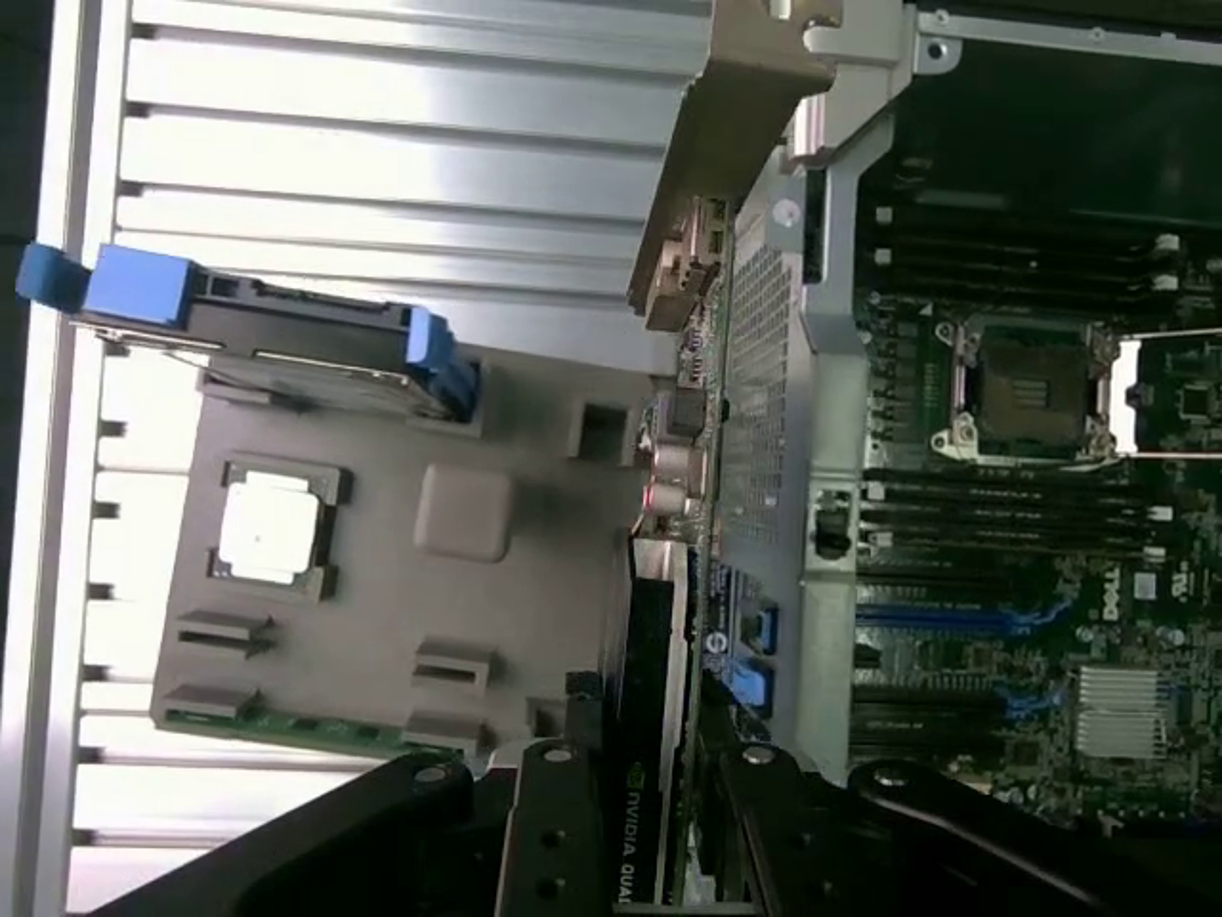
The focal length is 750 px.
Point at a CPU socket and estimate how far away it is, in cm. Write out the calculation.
Position in the image: (1028, 377)
Endpoints: (949, 388), (1108, 394)
Size in the image = √((1108 - 949)² + (394 - 388)²) = 159 px
Physical size ≈ 8.2 cm
Distance from the camera = focal length × physical size / size in the image = 750 × 8.2 / 159 = 38.7 cm
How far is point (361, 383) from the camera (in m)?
0.250
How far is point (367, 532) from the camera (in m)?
0.369
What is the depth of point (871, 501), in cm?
36.9
